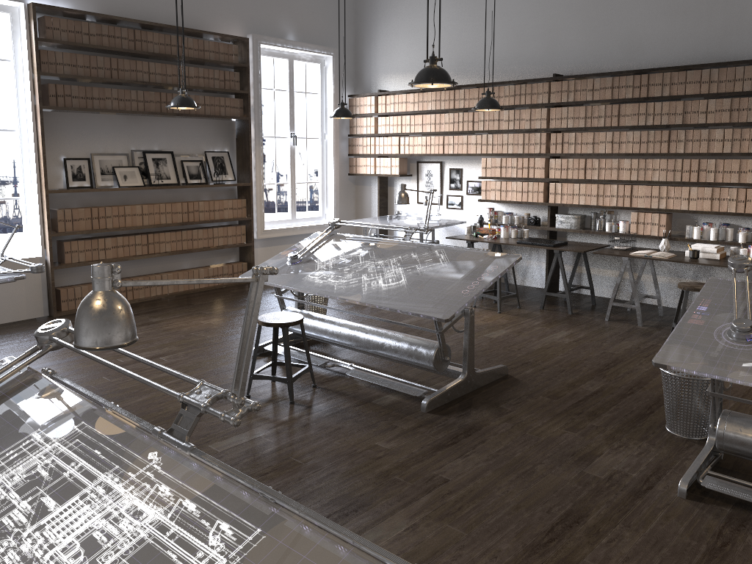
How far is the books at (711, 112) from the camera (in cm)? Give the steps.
Edges: (712, 99), (709, 123)
Real size ≈ 22.9 cm
Size in pixels = √((712 - 709)² + (123 - 99)²) = 24 px
Focal length ≈ 650 px
Depth = focal length · real size / size in pixels = 650 · 22.9 / 24 = 620.2 cm
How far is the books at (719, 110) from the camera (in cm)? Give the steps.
Edges: (719, 98), (719, 122)
Real size ≈ 22.6 cm
Size in pixels = 122 - 98 = 24 px
Depth = focal length · real size / size in pixels = 650 · 22.6 / 24 = 612.1 cm
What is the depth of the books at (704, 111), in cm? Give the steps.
Edges: (704, 99), (702, 123)
Real size ≈ 22.9 cm
Size in pixels = √((704 - 702)² + (123 - 99)²) = 24 px
Depth = focal length · real size / size in pixels = 650 · 22.9 / 24 = 620.2 cm
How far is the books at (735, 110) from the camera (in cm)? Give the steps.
Edges: (735, 97), (733, 122)
Real size ≈ 23.3 cm
Size in pixels = √((735 - 733)² + (122 - 97)²) = 25 px
Depth = focal length · real size / size in pixels = 650 · 23.3 / 25 = 605.8 cm
